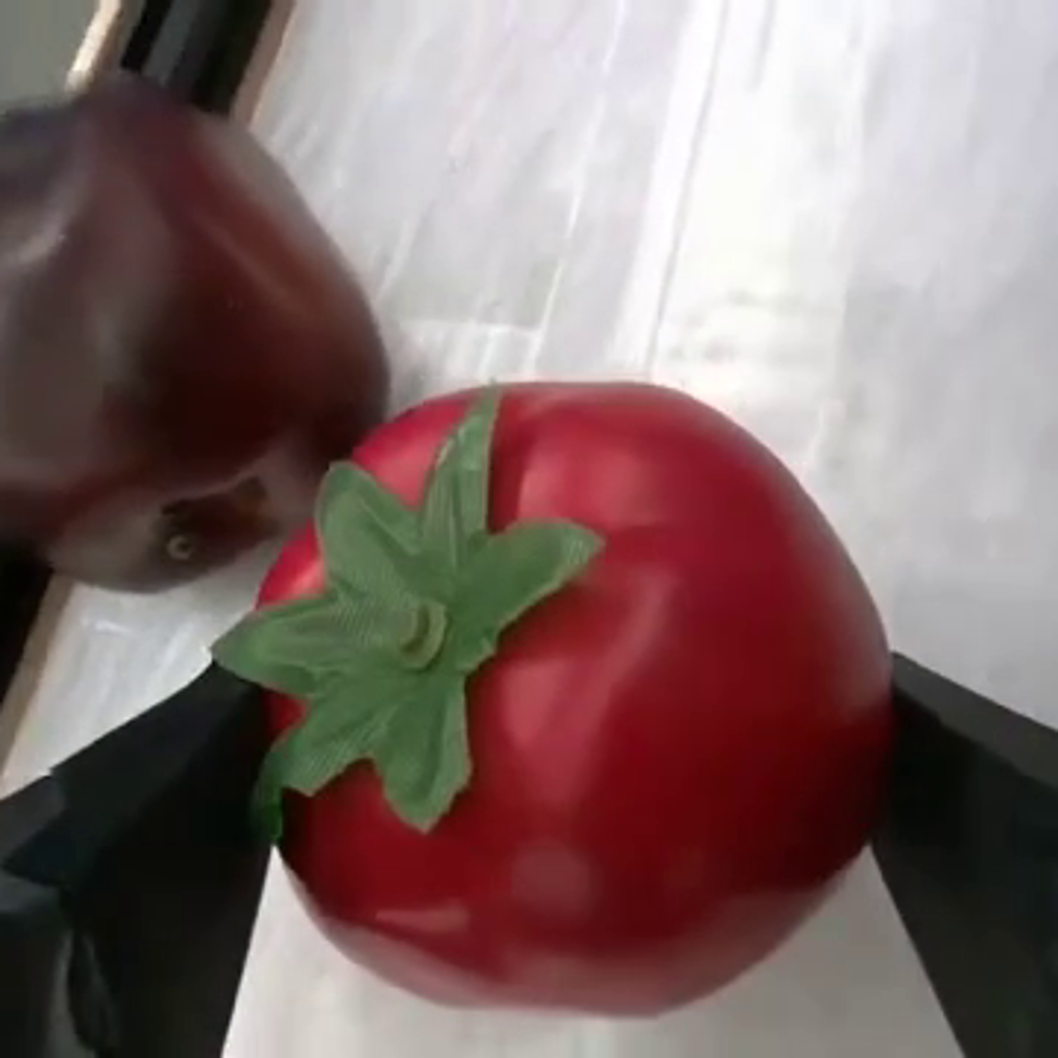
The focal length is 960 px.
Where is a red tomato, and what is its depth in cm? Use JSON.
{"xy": [650, 833], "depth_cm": 7.9}
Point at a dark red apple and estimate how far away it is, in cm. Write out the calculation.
Location: (148, 354)
Edge pixels: (9, 115), (236, 550)
Apparent span = √((236 - 9)² + (550 - 115)²) = 491 px
Real span ≈ 6.6 cm
Depth = focal length · real span / apparent span = 960 · 6.6 / 491 = 12.9 cm
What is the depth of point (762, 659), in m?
0.082
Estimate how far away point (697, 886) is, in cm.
8.1
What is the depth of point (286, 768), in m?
0.087
